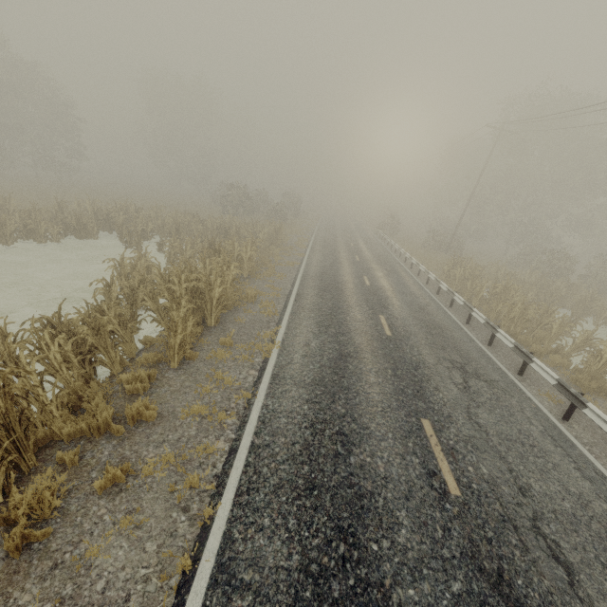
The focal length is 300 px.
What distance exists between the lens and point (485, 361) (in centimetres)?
995

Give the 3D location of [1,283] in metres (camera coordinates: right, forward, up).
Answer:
(-11.89, 11.95, 0.80)

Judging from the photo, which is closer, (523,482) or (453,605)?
(453,605)

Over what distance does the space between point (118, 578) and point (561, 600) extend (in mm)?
5473

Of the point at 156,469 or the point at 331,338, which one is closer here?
the point at 156,469

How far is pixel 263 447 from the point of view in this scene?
5.43 meters

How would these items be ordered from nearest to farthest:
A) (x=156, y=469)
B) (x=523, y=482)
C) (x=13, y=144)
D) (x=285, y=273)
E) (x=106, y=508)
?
1. (x=106, y=508)
2. (x=156, y=469)
3. (x=523, y=482)
4. (x=285, y=273)
5. (x=13, y=144)

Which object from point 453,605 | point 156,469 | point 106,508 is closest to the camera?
point 453,605

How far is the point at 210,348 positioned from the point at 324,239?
70.5 feet

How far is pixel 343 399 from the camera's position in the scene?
22.6ft

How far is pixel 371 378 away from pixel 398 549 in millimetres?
3994

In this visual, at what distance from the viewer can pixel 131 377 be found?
6531 mm

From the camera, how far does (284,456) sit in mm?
5281

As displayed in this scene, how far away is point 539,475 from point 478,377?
333 centimetres

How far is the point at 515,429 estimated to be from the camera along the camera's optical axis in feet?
22.7

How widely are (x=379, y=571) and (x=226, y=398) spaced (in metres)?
4.12

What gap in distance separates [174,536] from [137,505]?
29.2 inches

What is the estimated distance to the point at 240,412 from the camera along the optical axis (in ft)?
20.8

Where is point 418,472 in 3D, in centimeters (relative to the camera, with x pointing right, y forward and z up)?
(202, 531, -296)

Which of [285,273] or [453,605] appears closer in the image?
[453,605]

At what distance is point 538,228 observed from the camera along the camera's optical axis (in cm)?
3008
